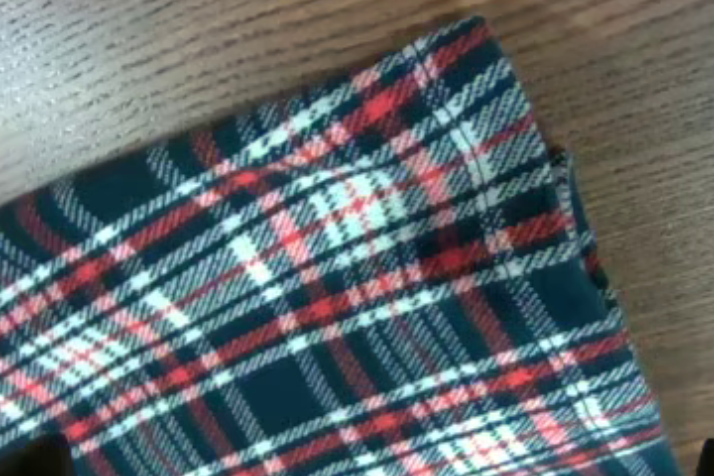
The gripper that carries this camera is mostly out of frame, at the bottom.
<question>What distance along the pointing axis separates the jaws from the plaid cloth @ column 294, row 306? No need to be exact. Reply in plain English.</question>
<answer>Around 3 in to go.</answer>
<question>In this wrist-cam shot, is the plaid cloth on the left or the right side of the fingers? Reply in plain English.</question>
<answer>Left, as far as I can tell.</answer>
